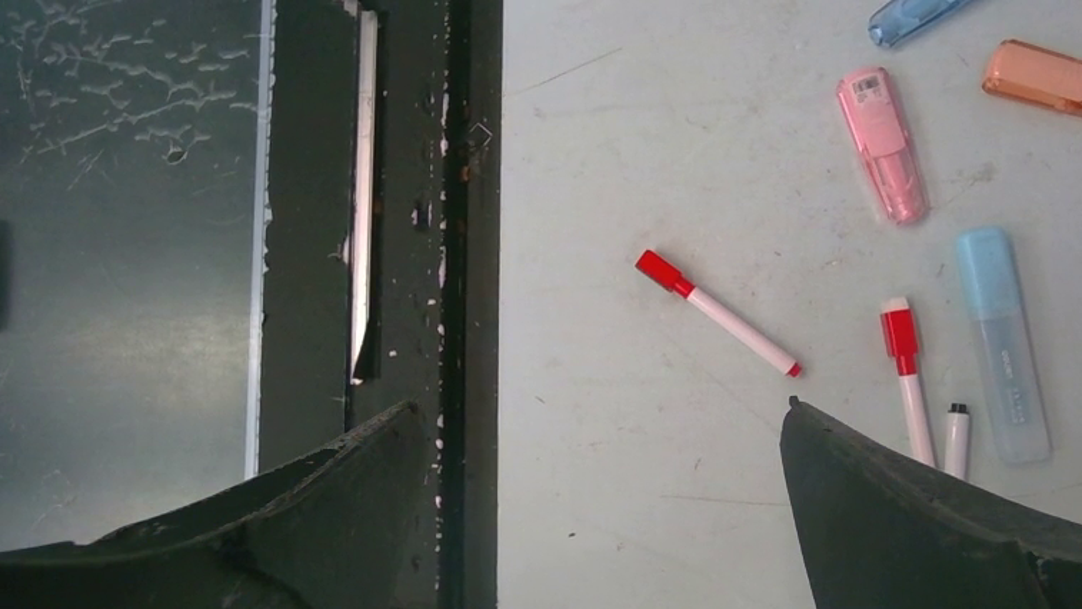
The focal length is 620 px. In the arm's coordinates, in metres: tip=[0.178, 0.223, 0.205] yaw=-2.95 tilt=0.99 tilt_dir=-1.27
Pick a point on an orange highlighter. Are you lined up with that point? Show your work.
Orange highlighter: at (1039, 77)
Going straight down, the gripper lands at: (660, 403)
Gap right in the picture ~ 0.194 m
Gap up in the picture ~ 0.166 m
Picture right, in the arm's axes = (cos(yaw), sin(yaw)) = (cos(-2.95), sin(-2.95)) = (-0.982, -0.190)
Picture up, in the arm's axes = (-sin(yaw), cos(yaw)) = (0.190, -0.982)
Move = gap right * picture right + gap up * picture up = 0.194 * (-0.982, -0.190) + 0.166 * (0.190, -0.982) = (-0.159, -0.200) m
New position = tip + move = (0.178, 0.223) + (-0.159, -0.200) = (0.019, 0.023) m
Distance to move = sqrt((-0.159)**2 + (-0.200)**2) = 0.256 m
Lined up (within 0.02 m)? 0.256 >= 0.02, so no
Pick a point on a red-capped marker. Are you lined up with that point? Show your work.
Red-capped marker: at (652, 265)
Going straight down, the gripper lands at: (660, 403)
Gap right in the picture ~ -0.004 m
Gap up in the picture ~ 0.076 m
Picture right, in the arm's axes = (cos(yaw), sin(yaw)) = (cos(-2.95), sin(-2.95)) = (-0.982, -0.190)
Picture up, in the arm's axes = (-sin(yaw), cos(yaw)) = (0.190, -0.982)
Move = gap right * picture right + gap up * picture up = -0.004 * (-0.982, -0.190) + 0.076 * (0.190, -0.982) = (0.018, -0.074) m
New position = tip + move = (0.178, 0.223) + (0.018, -0.074) = (0.196, 0.149) m
Distance to move = sqrt(0.018**2 + (-0.074)**2) = 0.076 m
Lined up (within 0.02 m)? 0.076 >= 0.02, so no
